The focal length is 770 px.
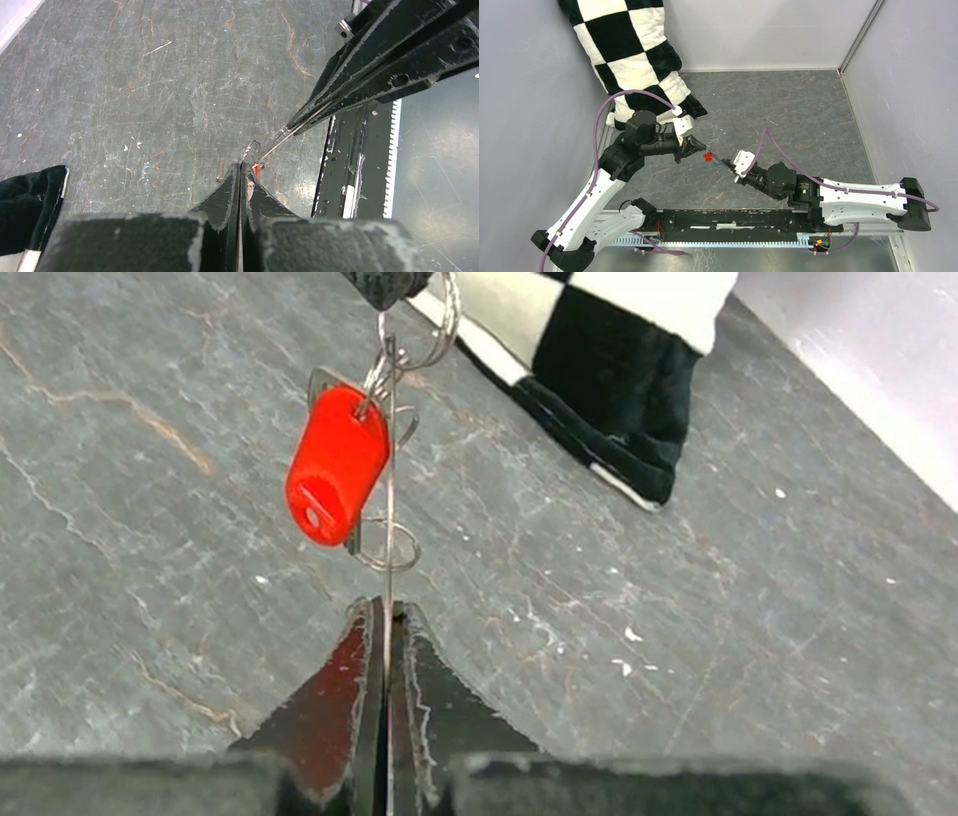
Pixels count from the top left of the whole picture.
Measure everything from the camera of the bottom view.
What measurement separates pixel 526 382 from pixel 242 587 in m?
0.260

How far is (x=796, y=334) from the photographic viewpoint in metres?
0.735

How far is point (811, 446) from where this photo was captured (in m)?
0.653

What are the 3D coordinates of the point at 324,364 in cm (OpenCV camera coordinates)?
(-10.8, -12.5, 52.7)

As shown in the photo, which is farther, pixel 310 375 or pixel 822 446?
pixel 822 446

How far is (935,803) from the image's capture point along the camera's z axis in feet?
1.625

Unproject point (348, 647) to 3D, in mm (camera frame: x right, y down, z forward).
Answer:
(-20, 16, 118)

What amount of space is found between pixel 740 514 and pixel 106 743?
1.463ft

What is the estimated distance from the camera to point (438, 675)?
10.6 centimetres

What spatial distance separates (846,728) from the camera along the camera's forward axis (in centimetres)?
50.3

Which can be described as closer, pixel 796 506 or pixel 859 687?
pixel 859 687

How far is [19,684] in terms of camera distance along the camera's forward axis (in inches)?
13.76

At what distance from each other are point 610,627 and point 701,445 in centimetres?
19.8

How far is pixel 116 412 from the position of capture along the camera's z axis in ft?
1.479

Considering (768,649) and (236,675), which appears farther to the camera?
(768,649)

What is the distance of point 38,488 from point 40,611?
7.8 centimetres

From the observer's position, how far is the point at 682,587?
1.718 feet
